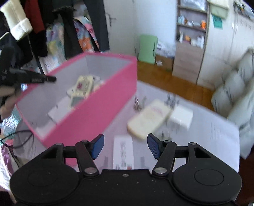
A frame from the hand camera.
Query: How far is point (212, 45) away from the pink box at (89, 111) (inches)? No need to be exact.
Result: 72
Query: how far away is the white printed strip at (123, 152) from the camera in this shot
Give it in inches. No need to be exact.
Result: 9
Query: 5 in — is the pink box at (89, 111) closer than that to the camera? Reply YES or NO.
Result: NO
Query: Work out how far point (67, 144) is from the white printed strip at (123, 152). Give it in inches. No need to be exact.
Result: 4
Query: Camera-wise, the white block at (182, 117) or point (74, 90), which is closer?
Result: white block at (182, 117)
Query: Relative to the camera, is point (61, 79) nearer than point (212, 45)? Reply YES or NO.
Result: YES
